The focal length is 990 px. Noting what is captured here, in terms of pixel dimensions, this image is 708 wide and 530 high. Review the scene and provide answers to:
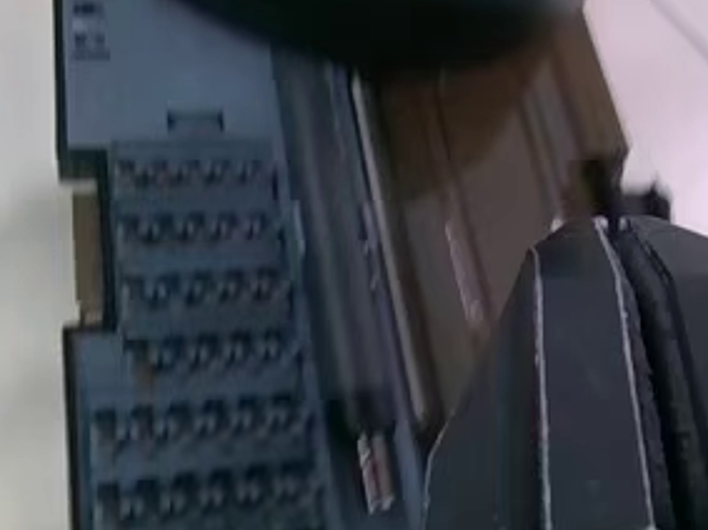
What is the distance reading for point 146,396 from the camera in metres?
0.240

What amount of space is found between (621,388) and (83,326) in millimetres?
197

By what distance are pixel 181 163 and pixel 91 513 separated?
0.093 meters

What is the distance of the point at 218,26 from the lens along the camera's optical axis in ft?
0.960

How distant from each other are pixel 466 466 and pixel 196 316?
0.631 feet

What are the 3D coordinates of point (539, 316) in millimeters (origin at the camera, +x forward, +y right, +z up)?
(72, 14, -4)

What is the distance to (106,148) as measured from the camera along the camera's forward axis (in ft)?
0.874

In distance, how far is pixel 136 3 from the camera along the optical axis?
0.956ft

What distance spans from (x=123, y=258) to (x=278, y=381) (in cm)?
4.9

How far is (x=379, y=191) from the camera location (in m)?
0.279

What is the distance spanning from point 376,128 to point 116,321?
3.63 inches

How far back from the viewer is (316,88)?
0.288m

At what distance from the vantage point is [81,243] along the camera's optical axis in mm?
262

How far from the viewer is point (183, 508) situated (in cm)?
23.0

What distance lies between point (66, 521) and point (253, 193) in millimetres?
93

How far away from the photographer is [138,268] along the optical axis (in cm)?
25.4

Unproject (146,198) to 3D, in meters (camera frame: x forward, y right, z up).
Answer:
(0.263, -0.053, 0.018)

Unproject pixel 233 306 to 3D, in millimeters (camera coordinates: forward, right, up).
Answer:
(255, -30, -10)
